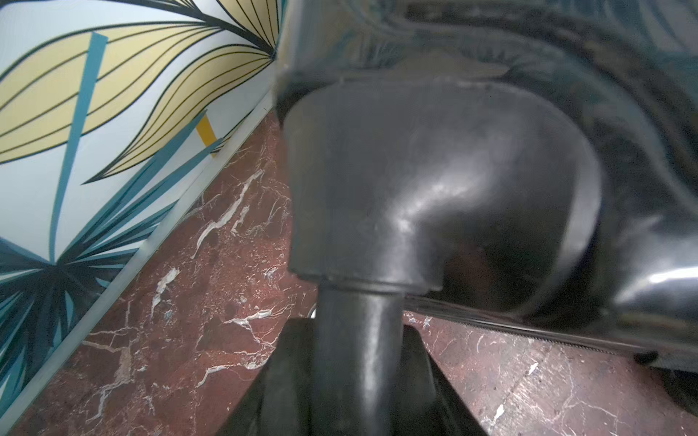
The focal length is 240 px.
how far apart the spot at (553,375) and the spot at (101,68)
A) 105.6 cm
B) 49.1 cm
B) 49.1 cm
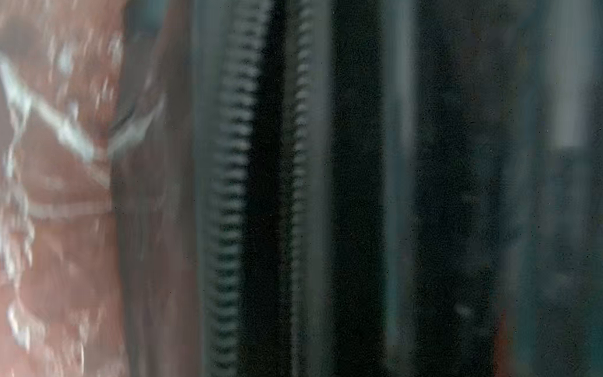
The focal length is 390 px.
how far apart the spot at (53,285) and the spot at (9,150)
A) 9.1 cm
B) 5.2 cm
B) 5.2 cm
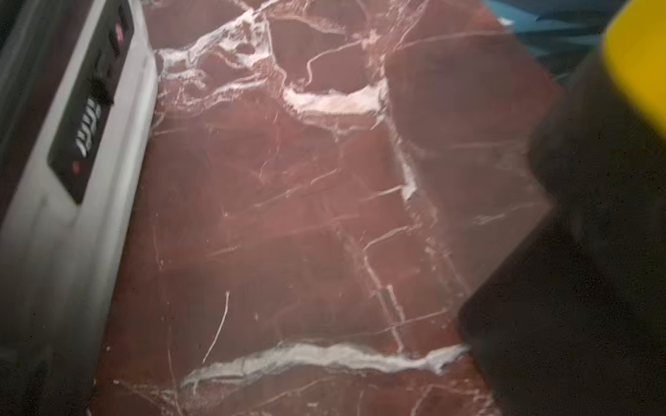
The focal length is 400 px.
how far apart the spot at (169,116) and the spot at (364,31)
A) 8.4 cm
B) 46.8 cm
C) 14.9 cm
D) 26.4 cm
C) 14.9 cm
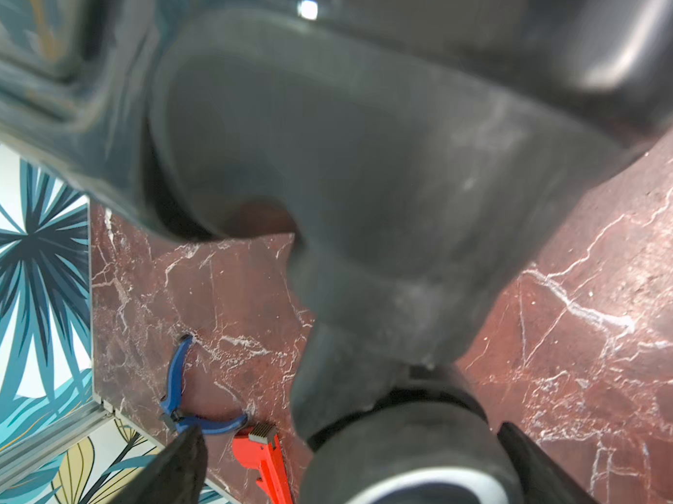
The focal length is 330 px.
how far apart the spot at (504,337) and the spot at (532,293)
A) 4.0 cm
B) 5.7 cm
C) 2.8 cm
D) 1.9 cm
A) 4.0 cm
